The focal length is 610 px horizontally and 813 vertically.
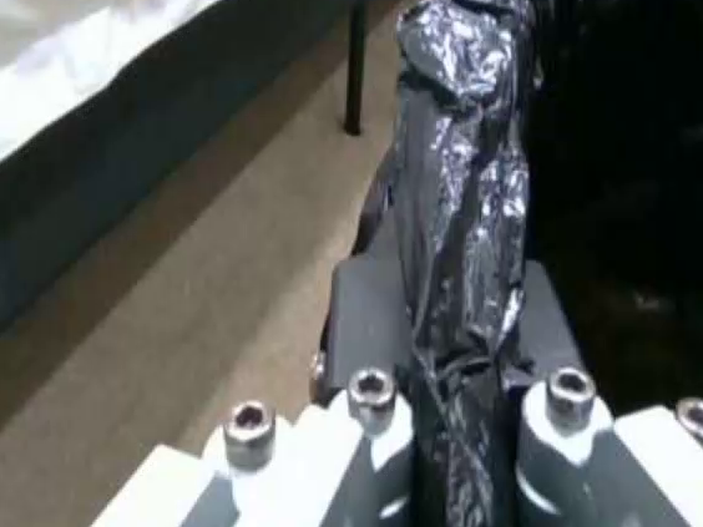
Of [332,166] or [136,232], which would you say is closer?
[136,232]

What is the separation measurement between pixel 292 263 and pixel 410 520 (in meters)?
0.68

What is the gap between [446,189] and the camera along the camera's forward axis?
105mm

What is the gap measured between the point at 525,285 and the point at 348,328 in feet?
0.11

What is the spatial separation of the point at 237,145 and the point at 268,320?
28.3 centimetres

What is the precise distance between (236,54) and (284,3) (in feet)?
0.29

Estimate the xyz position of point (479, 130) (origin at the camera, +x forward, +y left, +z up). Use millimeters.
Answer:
(109, -23, 18)

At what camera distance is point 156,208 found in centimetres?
79.2

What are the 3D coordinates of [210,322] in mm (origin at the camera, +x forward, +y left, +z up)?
(691, 158, -49)

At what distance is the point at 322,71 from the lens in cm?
108.4

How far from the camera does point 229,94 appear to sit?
0.56 m

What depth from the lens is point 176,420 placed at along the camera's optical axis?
604 millimetres

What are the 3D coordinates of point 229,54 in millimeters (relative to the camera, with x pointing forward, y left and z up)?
(538, 106, 139)

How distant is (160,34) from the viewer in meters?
0.39

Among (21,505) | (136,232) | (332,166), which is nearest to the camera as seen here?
(21,505)

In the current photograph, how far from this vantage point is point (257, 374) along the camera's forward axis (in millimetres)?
655

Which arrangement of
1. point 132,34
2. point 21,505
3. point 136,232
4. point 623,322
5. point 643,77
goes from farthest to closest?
point 136,232
point 21,505
point 132,34
point 623,322
point 643,77

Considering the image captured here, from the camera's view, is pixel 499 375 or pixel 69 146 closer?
pixel 499 375

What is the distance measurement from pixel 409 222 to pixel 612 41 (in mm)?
93

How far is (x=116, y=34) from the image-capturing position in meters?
0.36

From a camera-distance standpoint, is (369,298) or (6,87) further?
(6,87)

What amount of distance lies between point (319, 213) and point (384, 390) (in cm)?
75.0

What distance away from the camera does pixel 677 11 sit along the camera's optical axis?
0.536 feet
